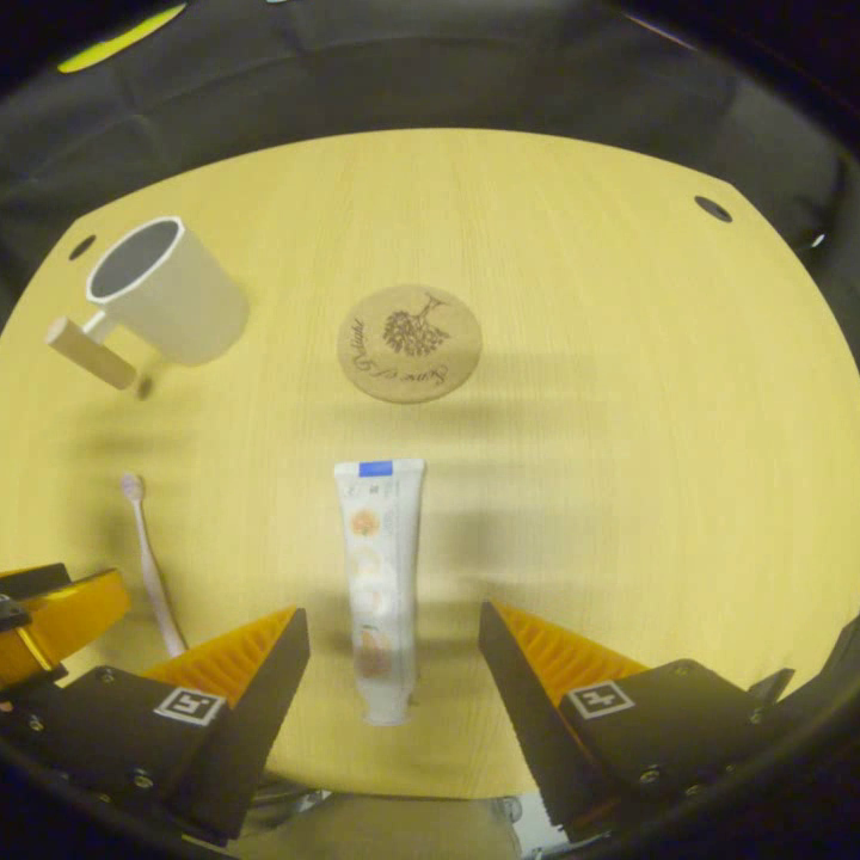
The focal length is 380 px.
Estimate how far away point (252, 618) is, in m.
0.211
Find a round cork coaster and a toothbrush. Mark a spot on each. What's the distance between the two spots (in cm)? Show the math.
Round cork coaster: pixel (410, 332), depth ≈ 24.9 cm
Toothbrush: pixel (134, 487), depth ≈ 24.4 cm
Gap in the image plane ≈ 24.4 cm
Depth gap = 24.9 − 24.4 = 0.5 cm
Distance = √(gap in the image plane² + depth gap²) = √(24.4² + 0.5²) = 24.4 cm
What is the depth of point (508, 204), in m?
0.279
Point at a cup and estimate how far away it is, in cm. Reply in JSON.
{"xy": [160, 288], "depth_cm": 17.7}
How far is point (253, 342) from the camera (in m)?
0.270
